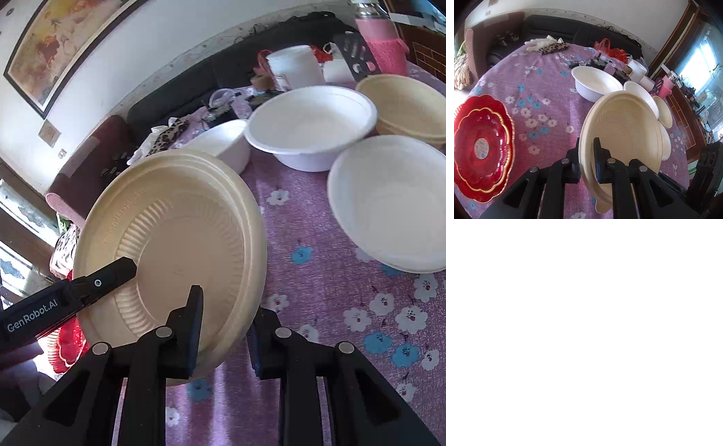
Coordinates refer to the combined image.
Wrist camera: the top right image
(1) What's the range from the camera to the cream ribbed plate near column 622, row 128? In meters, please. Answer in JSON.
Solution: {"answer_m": 0.147}
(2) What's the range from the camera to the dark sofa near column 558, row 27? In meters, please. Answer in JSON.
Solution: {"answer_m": 0.952}
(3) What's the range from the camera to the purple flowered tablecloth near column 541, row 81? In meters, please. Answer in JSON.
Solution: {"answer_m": 0.268}
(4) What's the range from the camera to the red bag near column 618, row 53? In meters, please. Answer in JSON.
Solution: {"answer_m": 1.007}
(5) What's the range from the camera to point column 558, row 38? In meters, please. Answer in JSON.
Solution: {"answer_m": 1.041}
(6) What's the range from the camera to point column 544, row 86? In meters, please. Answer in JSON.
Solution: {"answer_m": 0.259}
